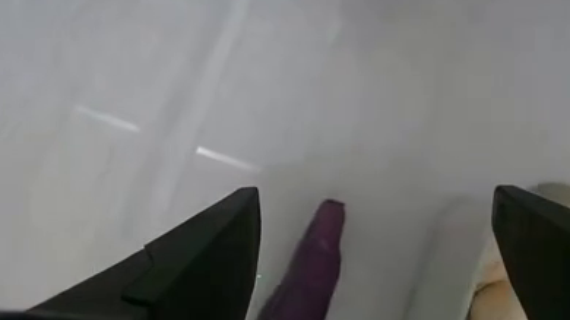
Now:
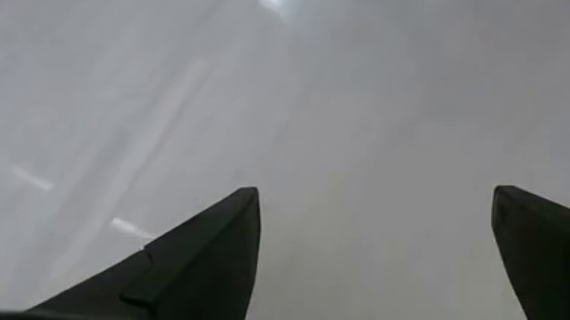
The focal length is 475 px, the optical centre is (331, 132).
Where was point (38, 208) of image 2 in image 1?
[171, 71]
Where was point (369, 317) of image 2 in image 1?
[470, 133]
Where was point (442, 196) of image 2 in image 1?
[526, 18]
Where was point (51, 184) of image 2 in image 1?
[177, 50]
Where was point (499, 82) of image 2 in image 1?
out of view
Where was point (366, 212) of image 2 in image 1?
[455, 41]
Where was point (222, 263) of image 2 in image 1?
on the gripper
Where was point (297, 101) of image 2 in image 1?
out of view
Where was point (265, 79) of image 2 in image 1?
out of view
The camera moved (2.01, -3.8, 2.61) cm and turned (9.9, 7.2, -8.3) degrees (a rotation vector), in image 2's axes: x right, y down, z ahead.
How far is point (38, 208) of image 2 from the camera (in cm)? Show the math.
In image 1: (171, 71)
Lens distortion: small
With the camera's turn undone = (171, 71) rotated by (-9.9, -7.2, 8.3) degrees = (109, 124)
Parallax in y = 124 - 208 = -84 px
Pixels from centre = 124 - 132 = -8 px
Depth = (focal length · move down - pixels from centre · move ahead) / parallax = (475 · (-3.8) - (-8) · 2.61) / (-84) = (-1805 - (-20.88)) / (-84) = -1784.12 / (-84) = 21.2 cm
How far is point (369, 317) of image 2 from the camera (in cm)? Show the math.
In image 1: (470, 133)
Lens distortion: small
With the camera's turn undone = (470, 133) rotated by (-9.9, -7.2, 8.3) degrees = (402, 230)
Parallax in y = 230 - 317 = -87 px
Pixels from centre = 230 - 132 = 98 px
Depth = (focal length · move down - pixels from centre · move ahead) / parallax = (475 · (-3.8) - 98 · 2.61) / (-87) = (-1805 - 255.78) / (-87) = -2060.78 / (-87) = 23.7 cm
